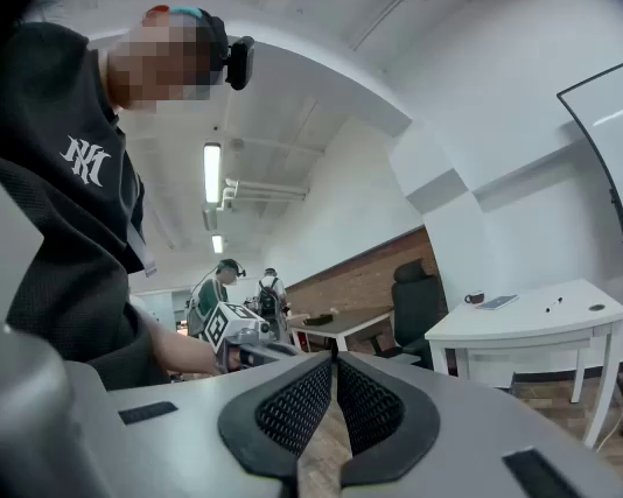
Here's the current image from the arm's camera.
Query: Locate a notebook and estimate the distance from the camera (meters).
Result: (498, 301), 0.61 m
